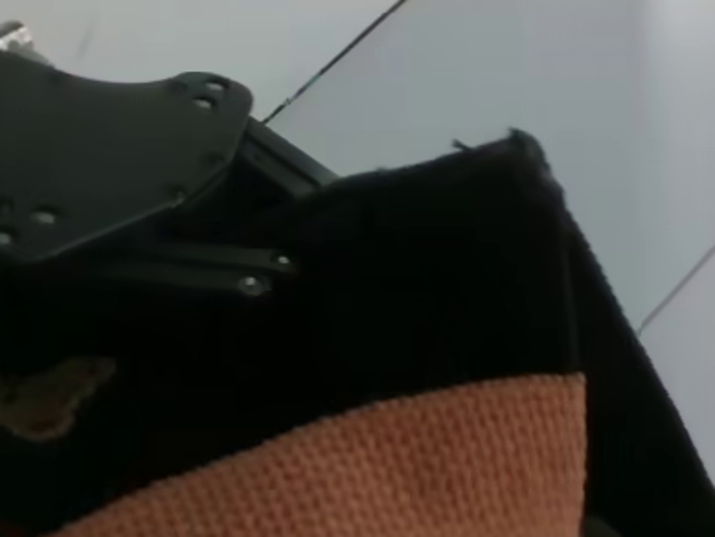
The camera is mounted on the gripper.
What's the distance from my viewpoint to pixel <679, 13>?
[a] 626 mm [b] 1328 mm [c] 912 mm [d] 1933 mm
c
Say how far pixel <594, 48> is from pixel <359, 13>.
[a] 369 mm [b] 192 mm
b
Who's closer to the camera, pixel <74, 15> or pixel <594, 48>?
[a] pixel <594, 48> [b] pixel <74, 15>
b
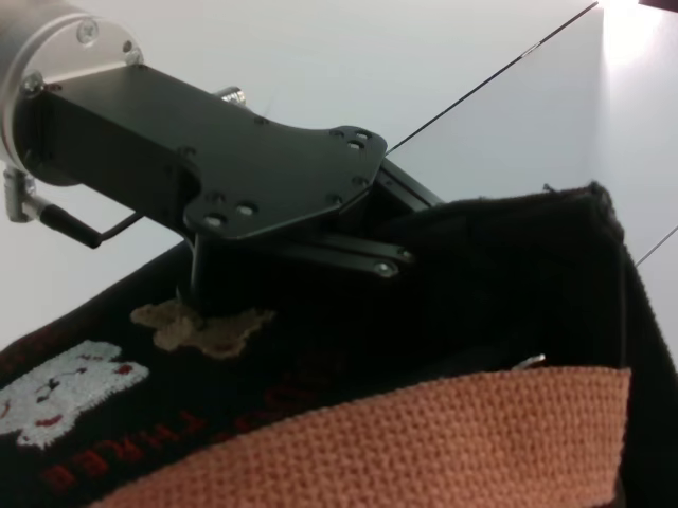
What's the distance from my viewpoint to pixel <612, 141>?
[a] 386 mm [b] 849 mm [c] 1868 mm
b
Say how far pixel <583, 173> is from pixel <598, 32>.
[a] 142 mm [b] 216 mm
b
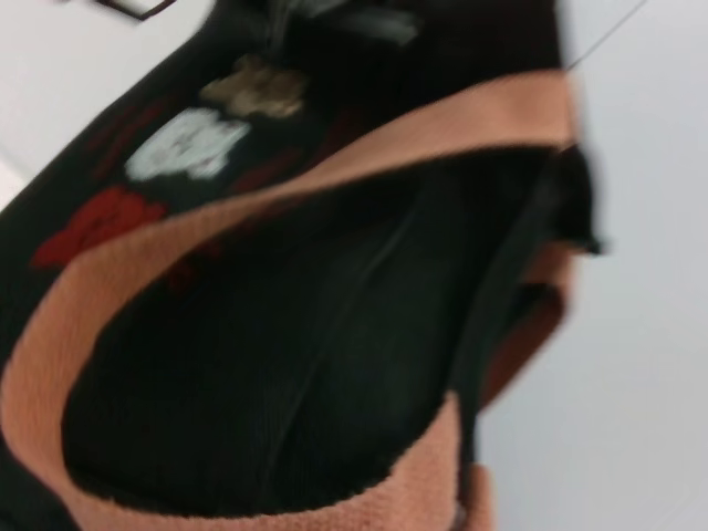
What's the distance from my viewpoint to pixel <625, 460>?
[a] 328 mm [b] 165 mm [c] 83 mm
a
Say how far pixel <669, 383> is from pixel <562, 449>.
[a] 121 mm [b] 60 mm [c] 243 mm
b
